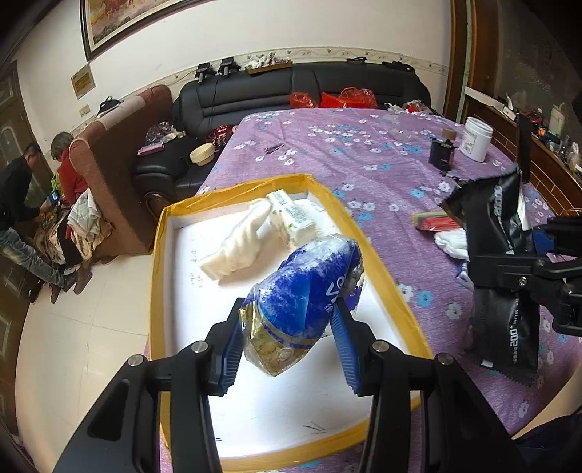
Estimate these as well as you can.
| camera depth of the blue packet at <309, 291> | 104 mm |
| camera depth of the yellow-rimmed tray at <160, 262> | 232 mm |
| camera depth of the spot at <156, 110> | 1165 mm |
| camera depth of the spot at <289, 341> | 100 mm |
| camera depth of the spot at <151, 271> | 207 mm |
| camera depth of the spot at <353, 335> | 85 mm |
